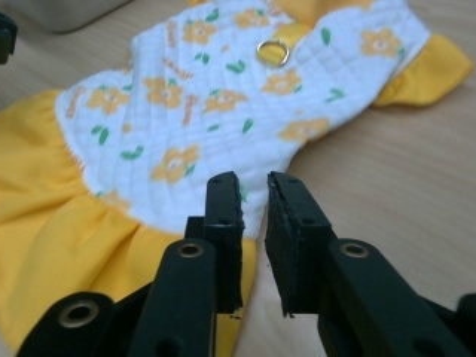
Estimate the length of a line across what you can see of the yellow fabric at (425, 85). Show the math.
True span ≈ 2.8 cm
Edges: (406, 67), (439, 98)
Apparent span = √((439 - 406)² + (98 - 67)²) = 45 px
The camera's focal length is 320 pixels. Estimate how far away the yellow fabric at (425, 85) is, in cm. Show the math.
Distance = focal length · true span / apparent span = 320 · 2.8 / 45 = 19.9 cm
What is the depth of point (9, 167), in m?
0.199
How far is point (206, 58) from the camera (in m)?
0.246
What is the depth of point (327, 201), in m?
0.173
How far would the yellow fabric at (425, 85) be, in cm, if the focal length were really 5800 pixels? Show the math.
Distance = focal length · true span / apparent span = 5800 · 2.8 / 45 = 360.9 cm
